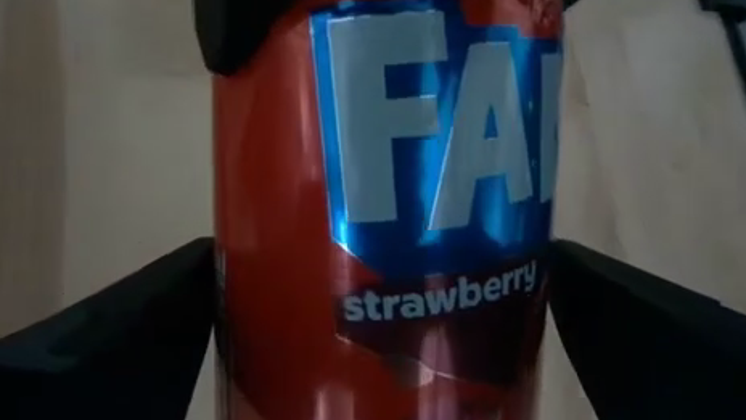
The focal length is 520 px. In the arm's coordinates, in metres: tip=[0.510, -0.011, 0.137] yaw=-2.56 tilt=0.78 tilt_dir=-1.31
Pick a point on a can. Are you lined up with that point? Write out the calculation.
Can: at (386, 172)
Spot straight below the gripper: (398, 268)
Gap right in the picture ≈ -0.018 m
Gap up in the picture ≈ 0.003 m
Picture right, in the arm's axes = (cos(yaw), sin(yaw)) = (cos(-2.56), sin(-2.56)) = (-0.836, -0.549)
Picture up, in the arm's axes = (-sin(yaw), cos(yaw)) = (0.549, -0.836)
Move = gap right * picture right + gap up * picture up = -0.018 * (-0.836, -0.549) + 0.003 * (0.549, -0.836) = (0.017, 0.007) m
Goal = tip + move = (0.510, -0.011) + (0.017, 0.007) = (0.527, -0.004) m
Length of the move = sqrt(0.017^2 + 0.007^2) = 0.018 m
Lined up (within 0.02 m)? 0.018 < 0.02, so yes
